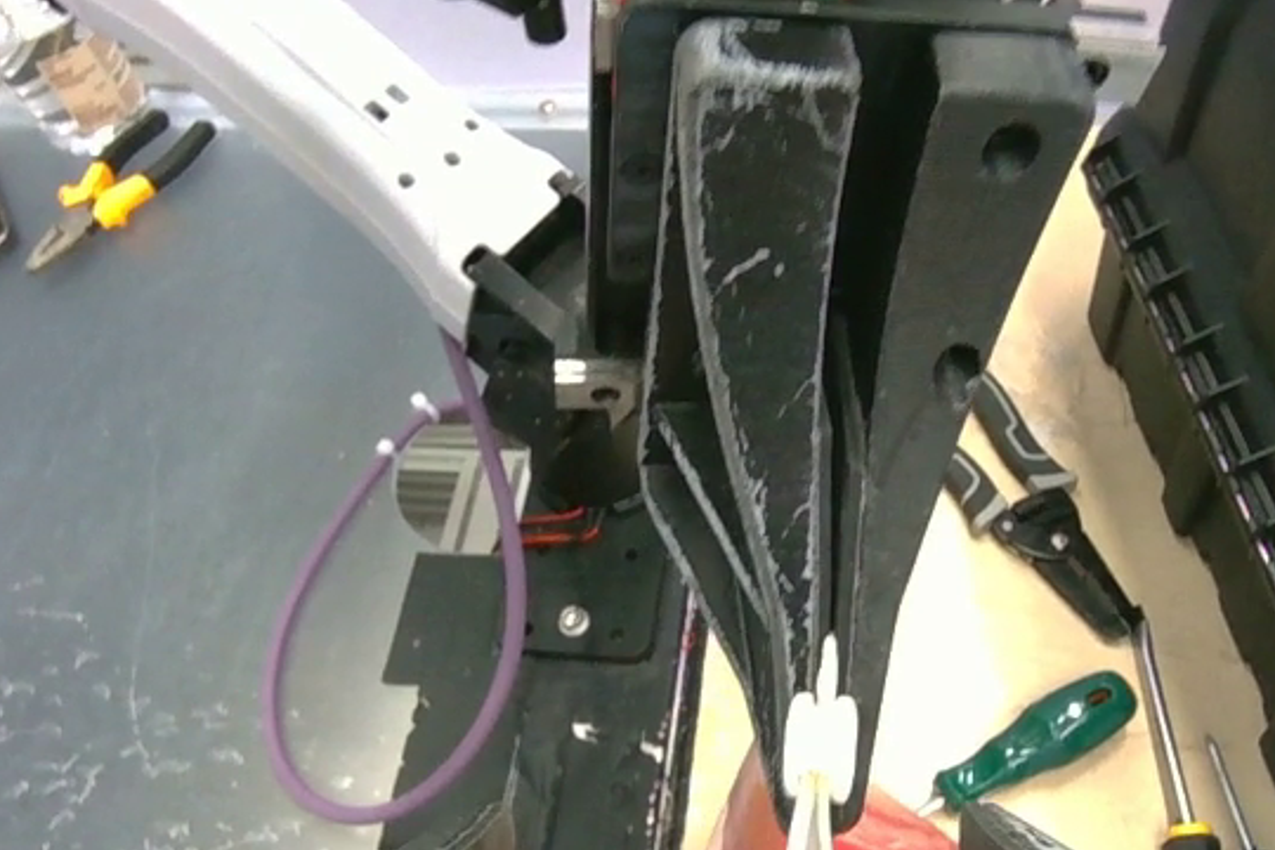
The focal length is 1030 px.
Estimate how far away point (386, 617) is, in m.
0.463
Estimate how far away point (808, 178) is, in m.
0.130
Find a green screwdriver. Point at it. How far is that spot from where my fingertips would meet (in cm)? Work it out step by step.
Where the fingertips would meet: at (731, 823), depth ≈ 14.6 cm
Green screwdriver: at (1087, 709), depth ≈ 39.8 cm
Ahead = object depth - fingertip depth = 39.8 - 14.6 = 25.2 cm
Right of the fingertips ≈ 13.4 cm
Down from the fingertips ≈ 1.8 cm
Total distance = √(ahead² + right² + down²) = √(25.2² + 13.4² + 1.8²) = 28.6 cm
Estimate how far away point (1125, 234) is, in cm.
41.0
